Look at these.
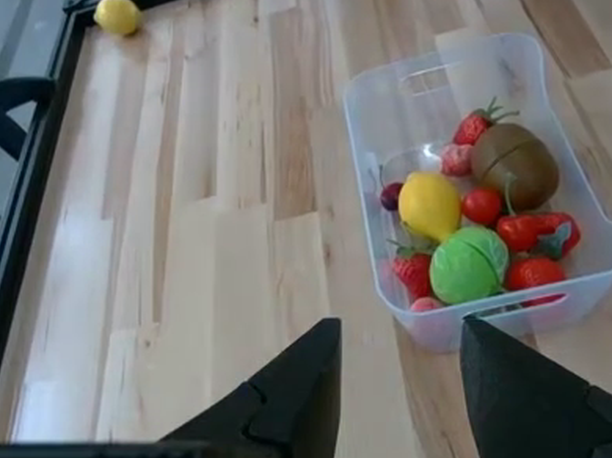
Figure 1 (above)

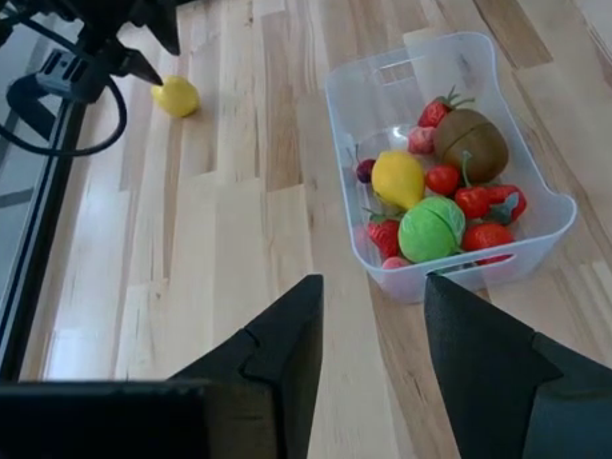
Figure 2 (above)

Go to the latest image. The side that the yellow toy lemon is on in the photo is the left.
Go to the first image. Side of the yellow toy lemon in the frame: left.
